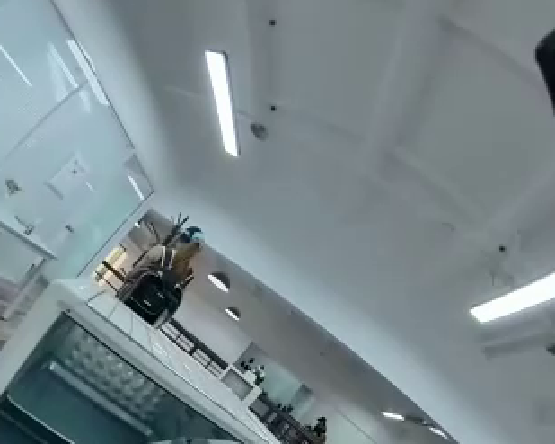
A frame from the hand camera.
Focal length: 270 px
Question: Looking at this photo, what's the depth of pixel (403,117)? Answer in metres. Number only.
Answer: 2.84

Question: Checking: how far is pixel (266,153) from my camera right now? Answer in metres. Number only.
Answer: 3.99

Question: Estimate how far pixel (392,270) lies from pixel (293,110) in the physical scene. Answer in metres. Number only.
Answer: 2.42

Question: Tell me the distance from the viewpoint to pixel (392,270). Answer in metres. Number only.
Answer: 3.90

Question: How far off is pixel (193,209) from whoever took this picture? Answer in metres. Number only.
Answer: 4.19

Question: How long would a straight line from pixel (193,209) to pixel (266,153) be? Answer in metres. Number only.
Answer: 1.37

Question: Depth reading at pixel (293,110)? Answer in metres. Number only.
Answer: 3.47

Question: What depth would a depth sensor at the camera report for pixel (105,311)? Answer in metres. Number only.
Answer: 0.25

